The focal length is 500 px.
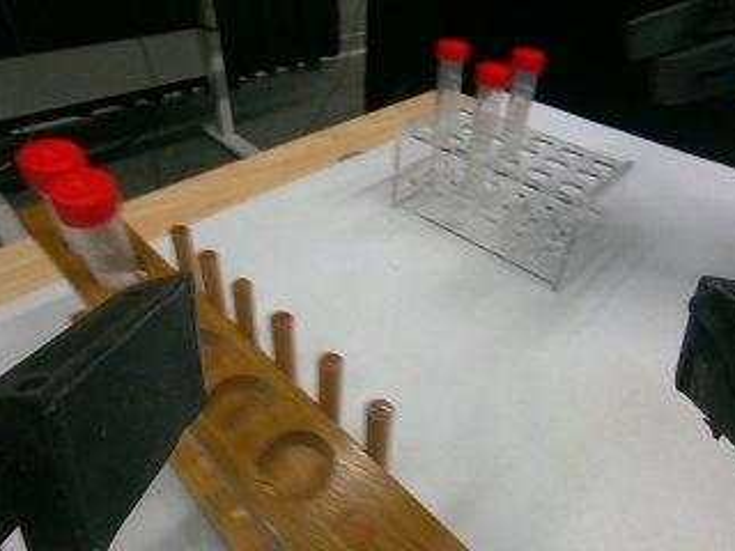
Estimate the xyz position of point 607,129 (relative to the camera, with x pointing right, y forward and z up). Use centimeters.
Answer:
(27.7, 55.8, 16.8)

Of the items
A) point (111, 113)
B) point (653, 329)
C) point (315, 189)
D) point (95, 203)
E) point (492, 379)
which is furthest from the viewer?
point (111, 113)

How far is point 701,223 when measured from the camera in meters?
0.412

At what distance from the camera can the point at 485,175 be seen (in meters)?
0.342

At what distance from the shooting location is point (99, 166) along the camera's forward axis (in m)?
1.691

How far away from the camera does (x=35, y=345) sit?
29.4 centimetres

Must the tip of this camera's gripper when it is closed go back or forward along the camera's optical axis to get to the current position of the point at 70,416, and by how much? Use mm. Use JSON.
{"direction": "back", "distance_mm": 55}

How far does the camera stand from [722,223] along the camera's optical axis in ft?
1.353

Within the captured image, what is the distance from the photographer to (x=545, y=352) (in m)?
0.298

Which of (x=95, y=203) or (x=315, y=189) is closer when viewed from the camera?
(x=95, y=203)

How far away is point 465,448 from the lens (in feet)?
0.812

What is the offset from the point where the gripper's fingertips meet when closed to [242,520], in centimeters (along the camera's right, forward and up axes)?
(-6.6, 9.0, -9.1)

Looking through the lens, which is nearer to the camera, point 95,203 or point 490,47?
point 95,203

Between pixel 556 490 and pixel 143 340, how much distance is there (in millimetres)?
221

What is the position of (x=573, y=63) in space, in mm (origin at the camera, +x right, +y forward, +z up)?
(437, 1032, 451)

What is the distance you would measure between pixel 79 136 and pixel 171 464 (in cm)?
197.4

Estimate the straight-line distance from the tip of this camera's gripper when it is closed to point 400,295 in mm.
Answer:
222

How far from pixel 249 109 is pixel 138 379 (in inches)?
87.54

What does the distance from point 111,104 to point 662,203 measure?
207.4cm

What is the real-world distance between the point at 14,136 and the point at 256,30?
104.4cm

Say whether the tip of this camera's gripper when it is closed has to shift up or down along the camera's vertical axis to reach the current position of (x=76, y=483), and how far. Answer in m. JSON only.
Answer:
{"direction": "down", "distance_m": 0.017}

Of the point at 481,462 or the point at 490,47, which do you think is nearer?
the point at 481,462

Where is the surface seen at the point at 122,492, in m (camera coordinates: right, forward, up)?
(-0.033, 0.069, -0.029)

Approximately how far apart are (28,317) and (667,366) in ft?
1.270

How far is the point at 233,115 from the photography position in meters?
2.063

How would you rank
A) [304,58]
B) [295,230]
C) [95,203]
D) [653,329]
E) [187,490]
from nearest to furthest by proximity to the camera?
[95,203] → [187,490] → [653,329] → [295,230] → [304,58]

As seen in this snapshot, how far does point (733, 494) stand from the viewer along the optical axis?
0.749 feet
